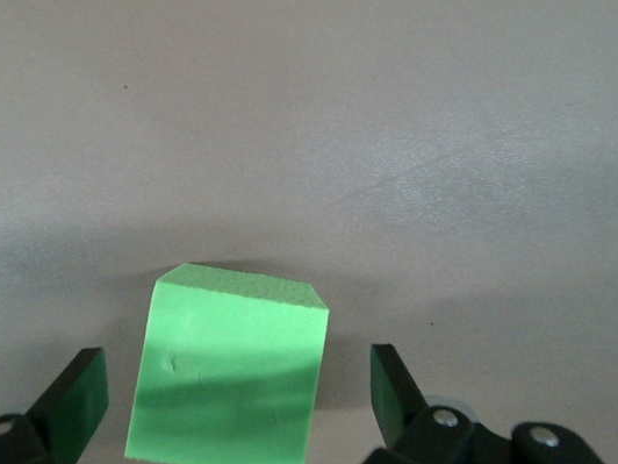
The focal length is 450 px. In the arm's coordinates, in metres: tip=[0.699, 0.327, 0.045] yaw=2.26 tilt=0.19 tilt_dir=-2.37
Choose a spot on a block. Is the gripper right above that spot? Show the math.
Block: pixel (230, 366)
Spot straight below the gripper: (240, 351)
Offset right in the image: about -0.002 m
Offset up in the image: about 0.001 m
Image right, in the arm's axes = (cos(yaw), sin(yaw)) = (cos(2.26), sin(2.26)) = (-0.636, 0.772)
Image up, in the arm's axes = (-sin(yaw), cos(yaw)) = (-0.772, -0.636)
Move = offset right * image right + offset up * image up = -0.002 * (-0.636, 0.772) + 0.001 * (-0.772, -0.636) = (0.001, -0.002) m
New position = tip + move = (0.699, 0.327) + (0.001, -0.002) = (0.700, 0.325) m
Length of the move = sqrt(0.001^2 + (-0.002)^2) = 0.002 m
Lined up (within 0.02 m)? 0.002 < 0.02, so yes
